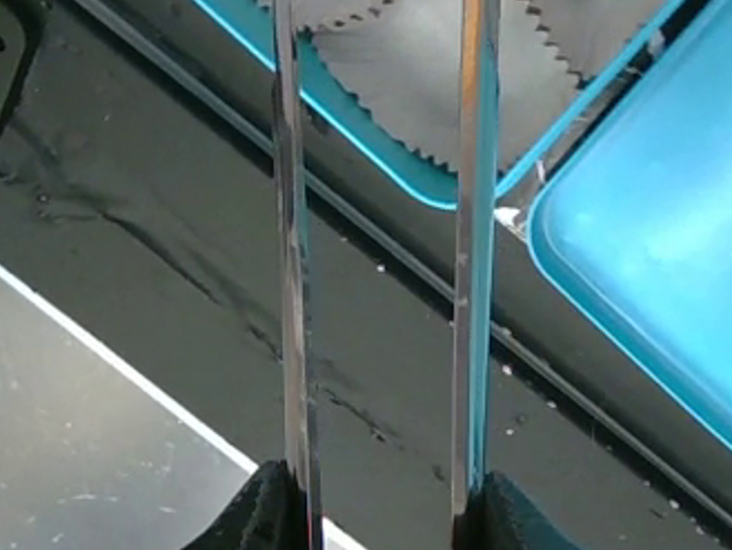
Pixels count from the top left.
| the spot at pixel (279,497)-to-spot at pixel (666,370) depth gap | 7.2 inches |
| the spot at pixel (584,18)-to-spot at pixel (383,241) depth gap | 3.3 inches |
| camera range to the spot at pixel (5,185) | 14.8 inches |
